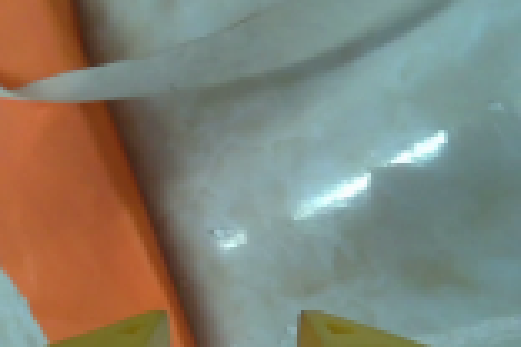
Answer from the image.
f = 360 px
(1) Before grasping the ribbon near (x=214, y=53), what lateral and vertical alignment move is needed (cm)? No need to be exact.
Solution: Left 1 cm; up 6 cm.
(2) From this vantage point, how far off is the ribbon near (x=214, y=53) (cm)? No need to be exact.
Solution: Approx. 21 cm.
